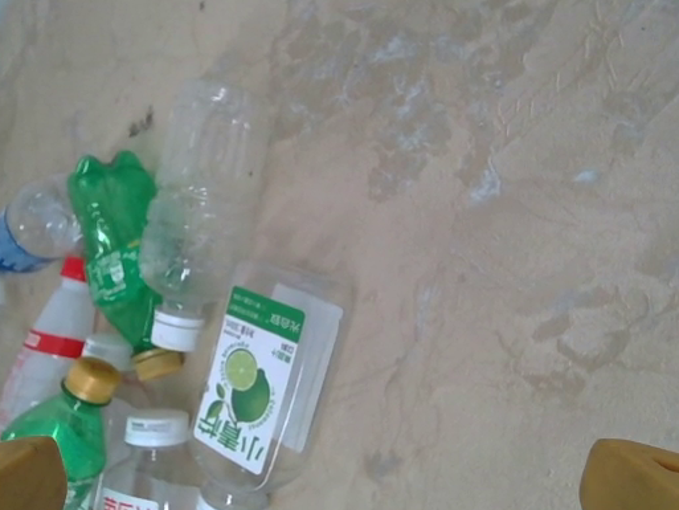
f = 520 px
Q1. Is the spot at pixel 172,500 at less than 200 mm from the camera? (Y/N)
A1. N

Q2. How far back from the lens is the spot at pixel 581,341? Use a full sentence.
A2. The spot at pixel 581,341 has a depth from the camera of 246 mm.

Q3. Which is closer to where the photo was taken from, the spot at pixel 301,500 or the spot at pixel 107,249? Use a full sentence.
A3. Of the spot at pixel 107,249 and the spot at pixel 301,500, the one nearer the lens is the spot at pixel 301,500.

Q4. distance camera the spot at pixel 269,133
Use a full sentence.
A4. The camera is separated from the spot at pixel 269,133 by 339 mm.

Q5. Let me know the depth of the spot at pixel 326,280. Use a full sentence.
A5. The estimated depth of the spot at pixel 326,280 from the camera is 314 mm.

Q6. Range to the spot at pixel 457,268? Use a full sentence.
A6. The distance between the lens and the spot at pixel 457,268 is 278 mm.

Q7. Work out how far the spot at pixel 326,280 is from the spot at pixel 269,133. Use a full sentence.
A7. The spot at pixel 269,133 lies at a distance from the spot at pixel 326,280 of about 104 mm.

